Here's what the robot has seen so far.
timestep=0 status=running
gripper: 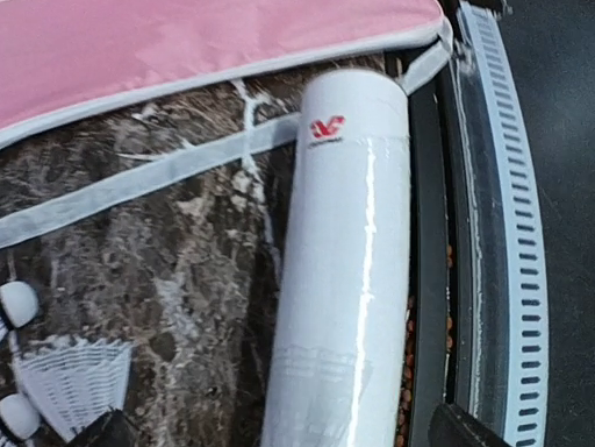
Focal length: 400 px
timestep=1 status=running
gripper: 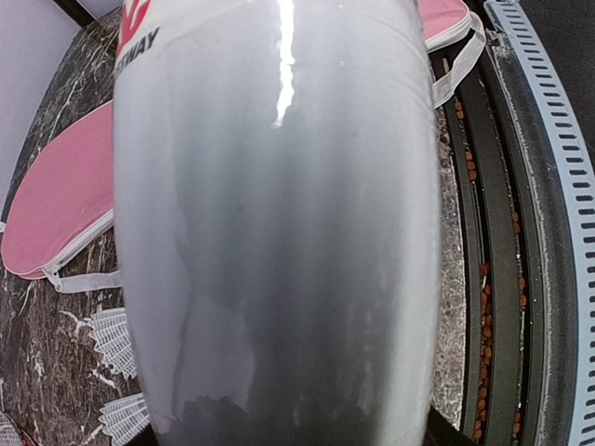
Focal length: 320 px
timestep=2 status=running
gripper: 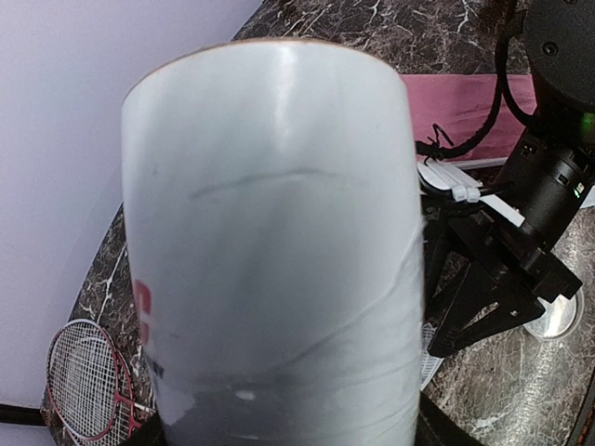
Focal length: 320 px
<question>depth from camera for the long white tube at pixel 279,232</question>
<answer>About 4.9 cm.</answer>
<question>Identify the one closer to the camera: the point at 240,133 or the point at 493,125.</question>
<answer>The point at 240,133.</answer>
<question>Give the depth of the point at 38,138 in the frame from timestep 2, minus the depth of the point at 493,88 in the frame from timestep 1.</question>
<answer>18.7 cm.</answer>
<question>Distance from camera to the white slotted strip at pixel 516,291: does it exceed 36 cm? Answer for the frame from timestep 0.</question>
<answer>No.</answer>
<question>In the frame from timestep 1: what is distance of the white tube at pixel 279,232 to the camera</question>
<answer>About 5.0 cm.</answer>
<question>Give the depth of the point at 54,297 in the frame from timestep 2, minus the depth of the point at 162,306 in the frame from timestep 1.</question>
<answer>43.4 cm.</answer>
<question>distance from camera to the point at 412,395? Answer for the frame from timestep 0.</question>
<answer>About 21.9 cm.</answer>
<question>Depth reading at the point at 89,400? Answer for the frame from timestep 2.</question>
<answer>About 37.8 cm.</answer>
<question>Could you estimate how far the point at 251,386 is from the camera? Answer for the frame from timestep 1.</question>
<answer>About 5.0 cm.</answer>
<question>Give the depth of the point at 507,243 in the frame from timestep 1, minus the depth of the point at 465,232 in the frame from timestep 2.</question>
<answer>2.5 cm.</answer>
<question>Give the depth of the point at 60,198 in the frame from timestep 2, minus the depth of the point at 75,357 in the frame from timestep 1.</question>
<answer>19.1 cm.</answer>
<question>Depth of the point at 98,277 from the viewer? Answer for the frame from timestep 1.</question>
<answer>About 27.9 cm.</answer>
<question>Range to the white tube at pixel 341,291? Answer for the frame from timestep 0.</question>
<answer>About 17.1 cm.</answer>
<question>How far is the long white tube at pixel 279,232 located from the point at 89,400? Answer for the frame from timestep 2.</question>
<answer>About 52.8 cm.</answer>
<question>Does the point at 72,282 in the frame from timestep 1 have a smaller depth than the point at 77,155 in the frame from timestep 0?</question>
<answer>No.</answer>
